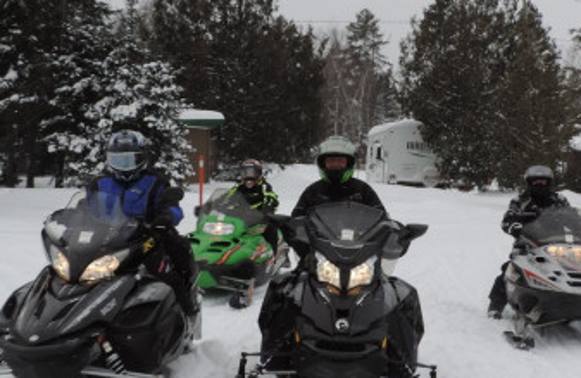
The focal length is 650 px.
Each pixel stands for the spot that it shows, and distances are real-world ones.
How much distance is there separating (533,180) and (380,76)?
5011cm

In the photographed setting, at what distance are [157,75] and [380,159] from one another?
16734 millimetres

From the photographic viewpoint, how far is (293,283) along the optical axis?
435 centimetres

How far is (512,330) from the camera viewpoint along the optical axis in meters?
6.13

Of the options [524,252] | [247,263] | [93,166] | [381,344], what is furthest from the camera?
[93,166]

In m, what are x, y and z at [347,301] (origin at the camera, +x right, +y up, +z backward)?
(0.35, -0.66, -3.87)

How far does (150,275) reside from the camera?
4229 millimetres

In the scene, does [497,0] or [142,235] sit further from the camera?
[497,0]

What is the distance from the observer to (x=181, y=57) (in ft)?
90.3

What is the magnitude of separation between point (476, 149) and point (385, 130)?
863cm

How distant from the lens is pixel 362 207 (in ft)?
13.9

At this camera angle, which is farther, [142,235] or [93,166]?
[93,166]

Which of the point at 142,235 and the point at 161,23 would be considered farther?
the point at 161,23

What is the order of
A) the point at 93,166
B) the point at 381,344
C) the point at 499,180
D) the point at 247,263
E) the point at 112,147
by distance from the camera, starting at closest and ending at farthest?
the point at 381,344 → the point at 112,147 → the point at 247,263 → the point at 93,166 → the point at 499,180

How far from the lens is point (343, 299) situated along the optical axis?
153 inches

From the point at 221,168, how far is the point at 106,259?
24.1 metres

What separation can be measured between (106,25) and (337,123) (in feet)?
120

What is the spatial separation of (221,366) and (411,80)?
2532 centimetres

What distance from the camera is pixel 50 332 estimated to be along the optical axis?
11.8ft

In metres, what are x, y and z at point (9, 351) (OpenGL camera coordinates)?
(-1.43, -0.83, -3.58)

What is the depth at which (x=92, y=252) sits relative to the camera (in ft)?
12.7

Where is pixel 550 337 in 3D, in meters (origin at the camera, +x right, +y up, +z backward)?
(2.50, -1.42, -6.08)

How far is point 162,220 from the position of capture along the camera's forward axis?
14.7ft
